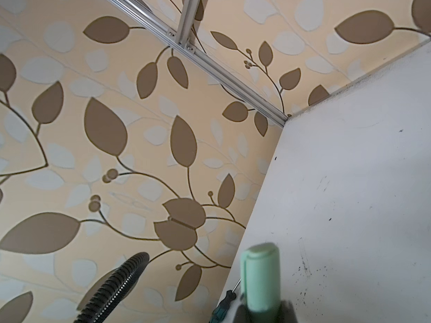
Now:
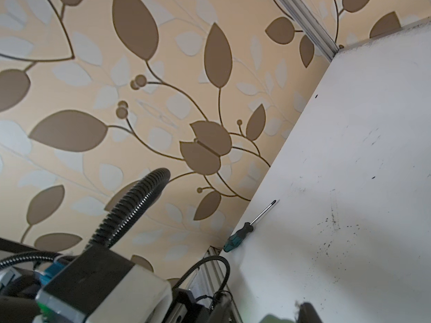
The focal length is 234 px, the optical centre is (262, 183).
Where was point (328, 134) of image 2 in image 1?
[289, 189]
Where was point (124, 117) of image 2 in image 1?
[97, 210]
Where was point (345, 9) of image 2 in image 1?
[283, 88]
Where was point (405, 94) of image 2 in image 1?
[341, 145]
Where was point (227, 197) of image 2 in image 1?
[208, 268]
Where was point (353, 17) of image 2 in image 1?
[291, 93]
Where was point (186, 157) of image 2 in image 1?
[162, 236]
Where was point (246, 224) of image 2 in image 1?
[228, 292]
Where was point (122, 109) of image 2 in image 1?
[95, 202]
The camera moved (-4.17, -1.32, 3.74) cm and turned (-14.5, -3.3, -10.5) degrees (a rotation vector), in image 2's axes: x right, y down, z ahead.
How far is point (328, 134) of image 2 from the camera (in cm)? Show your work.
In image 1: (289, 189)
Lens distortion: small
Without the rotation = (289, 189) rotated by (14.5, 3.3, 10.5) degrees = (308, 135)
Parallax in x = 308 - 328 = -20 px
Pixels from centre = 308 - 262 = 46 px
Depth = (focal length * move right - pixels from centre * move ahead) / parallax = (234 * (-4.17) - 46 * 3.74) / (-20) = (-975.78 - 172.04) / (-20) = -1147.82 / (-20) = 57.4 cm
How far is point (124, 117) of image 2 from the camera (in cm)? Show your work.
In image 1: (97, 210)
Lens distortion: small
Without the rotation = (97, 210) rotated by (14.5, 3.3, 10.5) degrees = (117, 122)
Parallax in x = 117 - 124 = -7 px, too small to triangulate
Depth ≈ 60.7 cm
